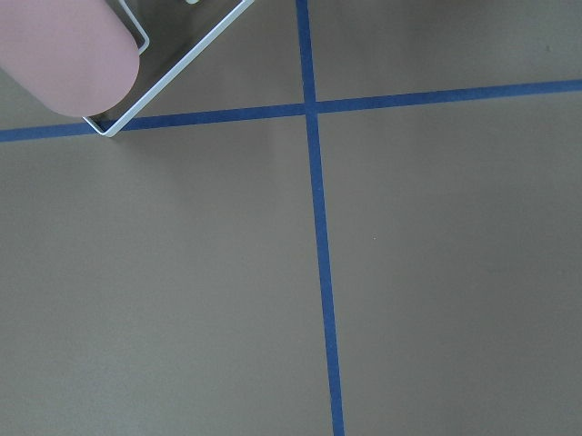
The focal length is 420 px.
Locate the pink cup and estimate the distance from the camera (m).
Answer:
[63,55], 0.243 m

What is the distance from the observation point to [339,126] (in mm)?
360

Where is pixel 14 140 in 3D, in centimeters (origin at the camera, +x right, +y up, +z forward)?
(-23.6, 6.8, 35.8)

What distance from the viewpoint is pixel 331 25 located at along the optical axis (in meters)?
0.355

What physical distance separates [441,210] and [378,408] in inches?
7.22

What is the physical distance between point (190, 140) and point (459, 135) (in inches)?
9.02

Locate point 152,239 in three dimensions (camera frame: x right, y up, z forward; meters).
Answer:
(-0.120, -0.016, 0.364)

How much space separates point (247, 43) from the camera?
35.5 cm

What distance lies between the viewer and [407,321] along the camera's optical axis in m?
0.370

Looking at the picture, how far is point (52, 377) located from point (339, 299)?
0.262 meters

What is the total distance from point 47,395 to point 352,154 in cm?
34.1

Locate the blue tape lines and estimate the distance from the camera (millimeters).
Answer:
(320, 226), 365 millimeters

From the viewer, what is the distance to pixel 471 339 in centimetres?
37.2

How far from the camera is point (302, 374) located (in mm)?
372

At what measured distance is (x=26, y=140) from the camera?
0.358 meters

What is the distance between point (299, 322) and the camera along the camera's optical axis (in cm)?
37.0
